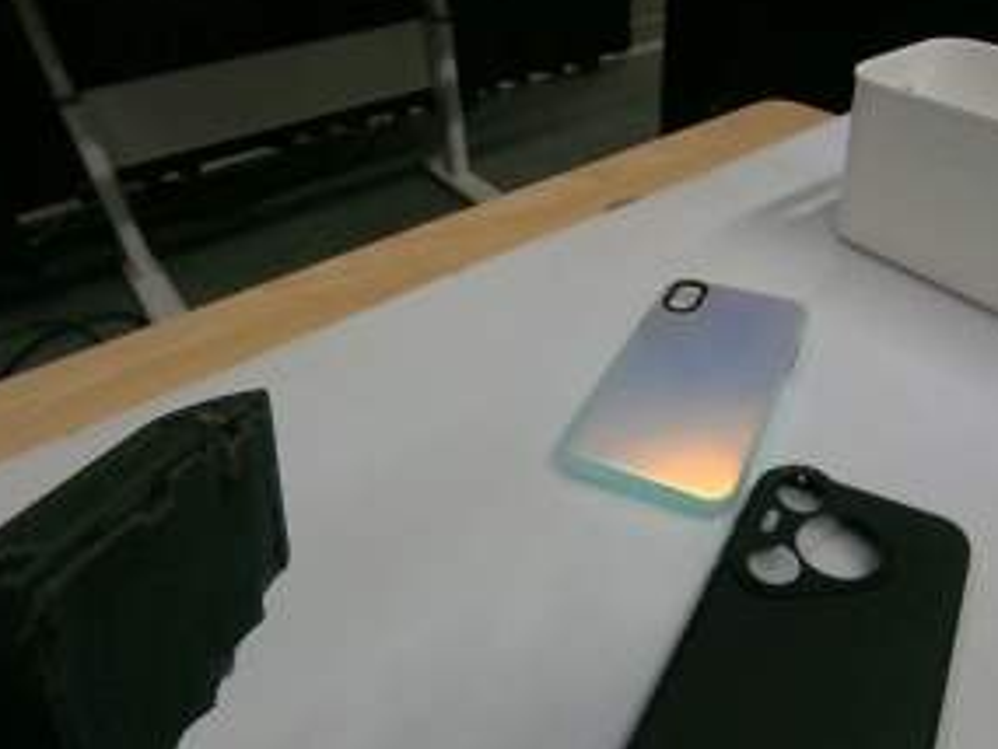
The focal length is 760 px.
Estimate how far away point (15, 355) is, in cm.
140.6
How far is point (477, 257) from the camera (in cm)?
47.4
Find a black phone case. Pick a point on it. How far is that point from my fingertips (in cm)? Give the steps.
Where the fingertips would meet: at (654, 439), depth: about 11.2 cm
Black phone case: at (789, 726), depth: about 21.3 cm
Ahead = object depth - fingertip depth = 21.3 - 11.2 = 10.1 cm
Right of the fingertips: about 4.8 cm
Down from the fingertips: about 8.7 cm
Straight-line distance = sqrt(ahead^2 + right^2 + down^2) = sqrt(10.1^2 + 4.8^2 + 8.7^2) = 14.2 cm
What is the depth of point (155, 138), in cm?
146.2
